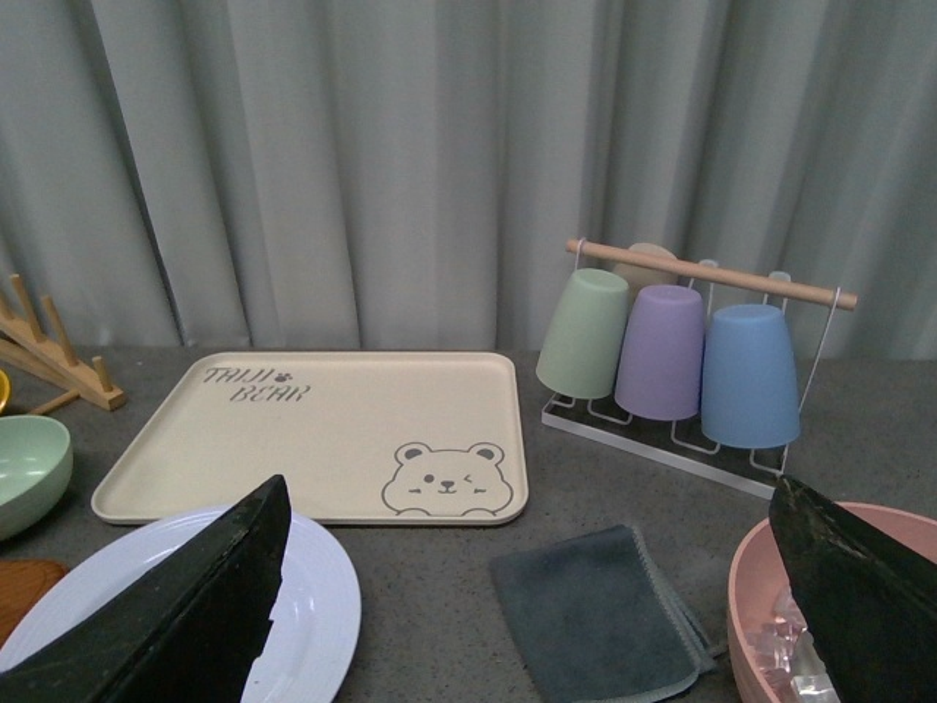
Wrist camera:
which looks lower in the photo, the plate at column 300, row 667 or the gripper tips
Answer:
The plate at column 300, row 667.
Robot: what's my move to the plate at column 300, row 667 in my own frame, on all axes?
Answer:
Left by 113 mm; down by 277 mm; forward by 140 mm.
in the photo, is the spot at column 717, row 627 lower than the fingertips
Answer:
Yes.
